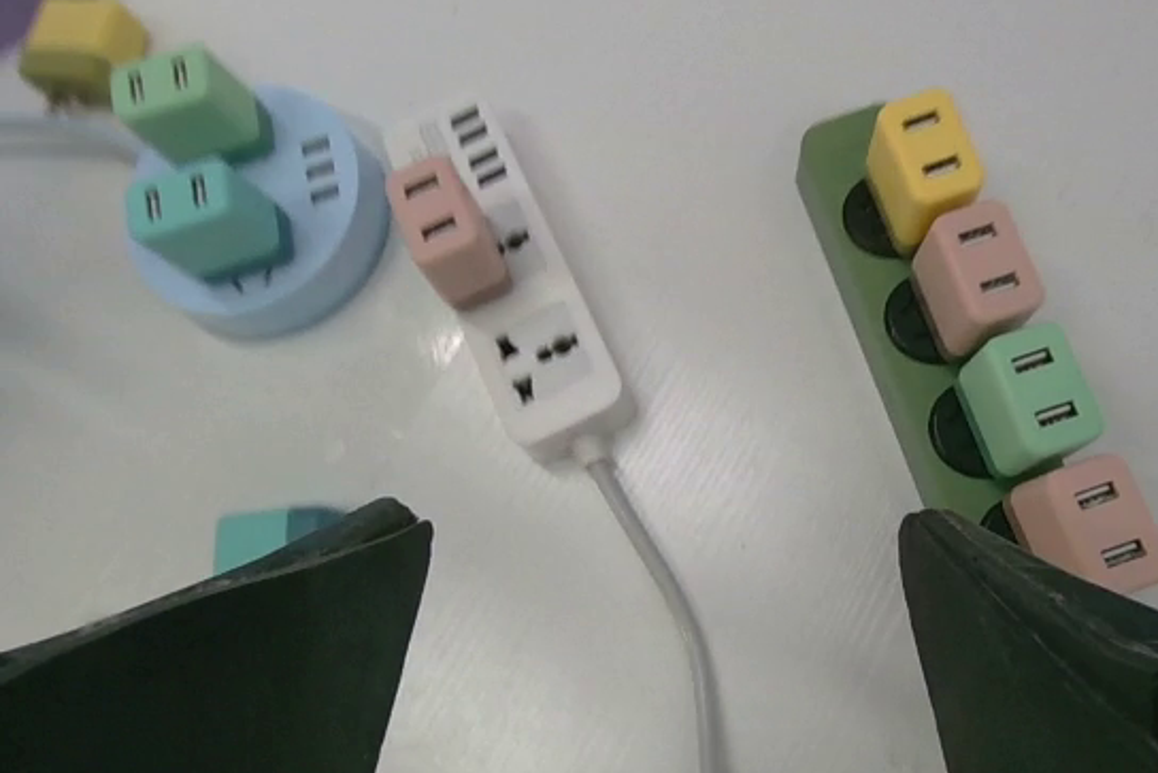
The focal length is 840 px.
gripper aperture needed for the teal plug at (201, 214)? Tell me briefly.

4.9 cm, roughly.

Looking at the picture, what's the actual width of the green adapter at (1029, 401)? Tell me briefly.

It measures about 3.9 cm.

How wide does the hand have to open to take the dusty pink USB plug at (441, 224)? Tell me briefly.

Looks like 2.7 cm.

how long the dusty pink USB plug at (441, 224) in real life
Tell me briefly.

Approximately 5.5 cm.

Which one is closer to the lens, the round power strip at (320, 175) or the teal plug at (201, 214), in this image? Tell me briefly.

The teal plug is the nearer one.

